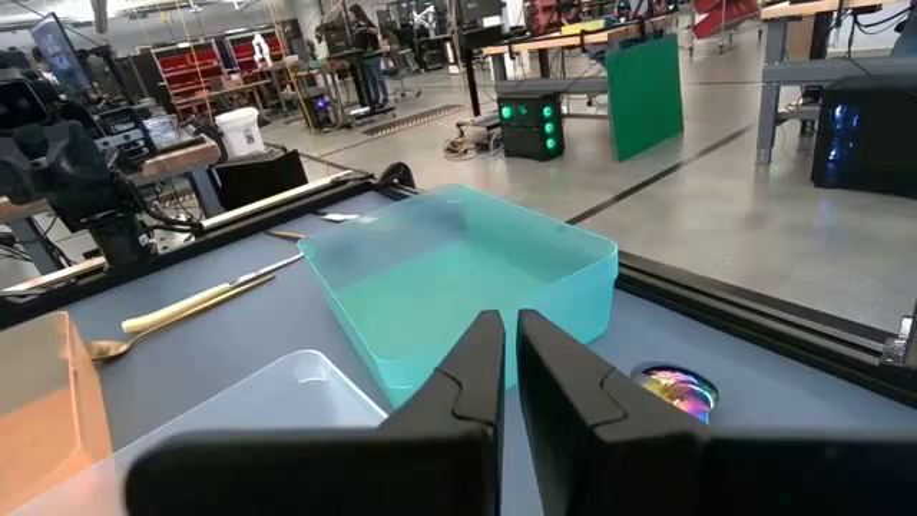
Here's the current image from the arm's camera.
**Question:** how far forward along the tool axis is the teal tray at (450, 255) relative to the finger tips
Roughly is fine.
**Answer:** Approx. 38 centimetres.

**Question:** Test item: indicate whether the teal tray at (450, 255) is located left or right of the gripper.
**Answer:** Looks like left.

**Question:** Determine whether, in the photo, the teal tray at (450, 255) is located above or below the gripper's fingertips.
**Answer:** The teal tray at (450, 255) appears above the gripper's fingertips in the photo.

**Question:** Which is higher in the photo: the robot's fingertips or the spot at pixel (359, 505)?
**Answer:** In the photo, the robot's fingertips appear higher than the spot at pixel (359, 505).

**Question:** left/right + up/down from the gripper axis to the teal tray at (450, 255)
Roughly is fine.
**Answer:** You'd move 2 centimetres to the left and 12 centimetres down.

